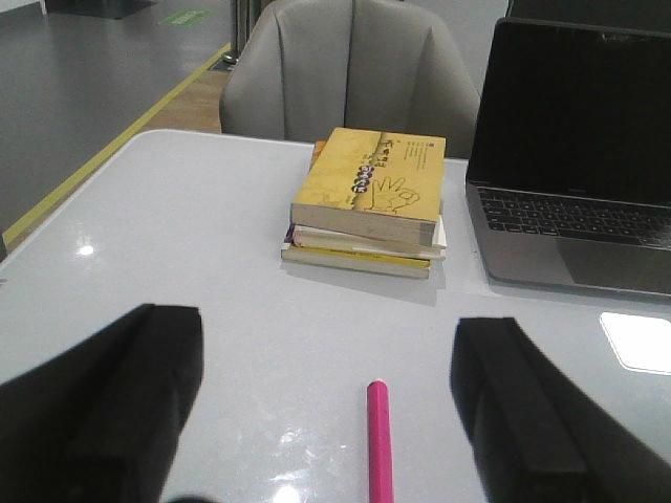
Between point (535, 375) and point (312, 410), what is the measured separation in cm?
31.7

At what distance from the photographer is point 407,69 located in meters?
0.987

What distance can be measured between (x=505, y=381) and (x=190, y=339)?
5.8 cm

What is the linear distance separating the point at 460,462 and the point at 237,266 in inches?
10.83

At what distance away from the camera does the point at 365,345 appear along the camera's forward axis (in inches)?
17.40

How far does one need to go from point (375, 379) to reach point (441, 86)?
0.687 m

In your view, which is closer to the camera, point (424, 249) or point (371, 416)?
point (371, 416)

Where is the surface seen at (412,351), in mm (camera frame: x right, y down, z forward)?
(65, 105, 440)

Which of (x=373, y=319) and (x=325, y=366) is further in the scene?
(x=373, y=319)

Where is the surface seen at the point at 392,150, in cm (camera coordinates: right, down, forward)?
(6.9, -9.5, 62.6)

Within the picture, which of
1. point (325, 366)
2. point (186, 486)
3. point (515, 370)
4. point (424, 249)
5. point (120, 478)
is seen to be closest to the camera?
point (120, 478)

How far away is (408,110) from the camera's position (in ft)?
3.313

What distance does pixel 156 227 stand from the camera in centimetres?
56.5

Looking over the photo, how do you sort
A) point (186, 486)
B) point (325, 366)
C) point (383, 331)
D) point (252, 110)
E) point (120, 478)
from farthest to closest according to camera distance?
point (252, 110) → point (383, 331) → point (325, 366) → point (186, 486) → point (120, 478)

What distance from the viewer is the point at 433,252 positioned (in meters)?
0.519

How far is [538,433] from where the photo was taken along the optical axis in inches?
2.98

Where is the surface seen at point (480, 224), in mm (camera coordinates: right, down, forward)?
(170, -4, 605)

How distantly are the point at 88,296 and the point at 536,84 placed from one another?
55.5cm

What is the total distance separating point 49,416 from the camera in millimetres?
70

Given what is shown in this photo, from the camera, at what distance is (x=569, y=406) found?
0.267ft

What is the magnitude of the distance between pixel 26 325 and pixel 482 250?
44.1 cm

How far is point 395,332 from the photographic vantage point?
45.8 centimetres

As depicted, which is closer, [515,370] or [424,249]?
[515,370]
